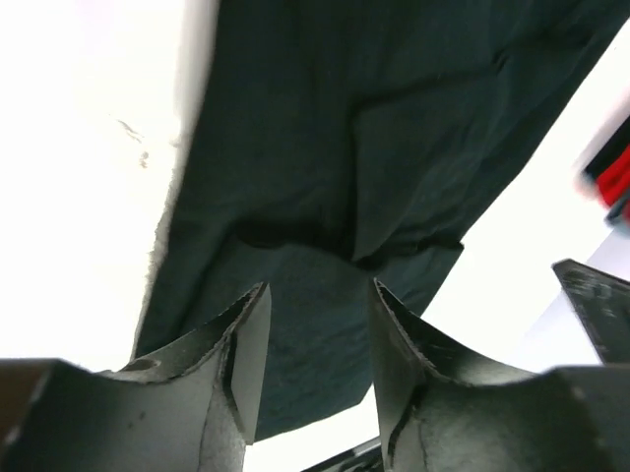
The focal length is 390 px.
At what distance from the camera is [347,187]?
0.748ft

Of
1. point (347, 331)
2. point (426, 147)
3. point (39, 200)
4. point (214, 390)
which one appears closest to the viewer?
point (214, 390)

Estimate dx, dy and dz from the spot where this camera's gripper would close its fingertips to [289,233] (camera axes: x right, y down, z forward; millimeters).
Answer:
(-16, -21, 71)

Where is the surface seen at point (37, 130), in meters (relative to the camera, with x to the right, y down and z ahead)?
(-0.102, -0.039, 0.138)

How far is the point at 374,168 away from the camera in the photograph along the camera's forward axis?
0.221 meters

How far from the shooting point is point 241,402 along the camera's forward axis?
9.4 centimetres

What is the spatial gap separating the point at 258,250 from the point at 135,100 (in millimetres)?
93

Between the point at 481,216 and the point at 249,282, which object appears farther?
the point at 481,216

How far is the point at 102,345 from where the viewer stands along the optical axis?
21.5 cm

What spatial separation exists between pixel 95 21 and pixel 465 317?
19.28 inches

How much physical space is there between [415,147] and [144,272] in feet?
0.546

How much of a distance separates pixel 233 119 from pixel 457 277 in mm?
314

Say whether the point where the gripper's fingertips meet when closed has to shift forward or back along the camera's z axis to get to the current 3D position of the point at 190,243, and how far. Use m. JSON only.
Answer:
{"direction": "forward", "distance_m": 0.048}

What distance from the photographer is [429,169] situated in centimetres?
23.8

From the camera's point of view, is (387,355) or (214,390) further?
(387,355)

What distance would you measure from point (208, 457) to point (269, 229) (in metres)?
0.148

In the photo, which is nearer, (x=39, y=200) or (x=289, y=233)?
(x=39, y=200)

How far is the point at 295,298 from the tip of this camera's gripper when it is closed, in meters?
0.104

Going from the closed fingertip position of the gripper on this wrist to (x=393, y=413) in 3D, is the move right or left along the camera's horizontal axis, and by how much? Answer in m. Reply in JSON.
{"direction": "right", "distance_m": 0.019}

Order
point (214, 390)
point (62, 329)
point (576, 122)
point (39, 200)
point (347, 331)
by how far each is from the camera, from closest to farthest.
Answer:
1. point (214, 390)
2. point (39, 200)
3. point (62, 329)
4. point (347, 331)
5. point (576, 122)

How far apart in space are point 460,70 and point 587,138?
0.239 m

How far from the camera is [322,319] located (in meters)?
0.279

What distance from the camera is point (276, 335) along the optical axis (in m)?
0.267

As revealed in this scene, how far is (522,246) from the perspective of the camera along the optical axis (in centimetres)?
45.1

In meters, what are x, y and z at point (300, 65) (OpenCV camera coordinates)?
(-0.009, -0.076, 0.169)

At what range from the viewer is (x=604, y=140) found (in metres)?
0.390

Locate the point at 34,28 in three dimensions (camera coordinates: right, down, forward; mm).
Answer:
(-90, -66, 121)
